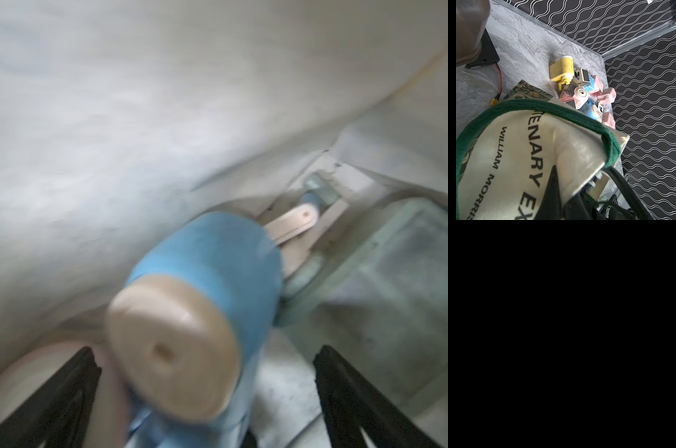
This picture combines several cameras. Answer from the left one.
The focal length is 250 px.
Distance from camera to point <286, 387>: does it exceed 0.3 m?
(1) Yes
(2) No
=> 2
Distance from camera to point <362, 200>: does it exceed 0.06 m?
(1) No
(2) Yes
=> 2
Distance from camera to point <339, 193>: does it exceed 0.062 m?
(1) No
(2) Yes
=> 2
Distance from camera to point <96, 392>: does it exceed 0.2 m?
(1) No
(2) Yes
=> 1
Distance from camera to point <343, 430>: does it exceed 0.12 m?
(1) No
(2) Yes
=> 1
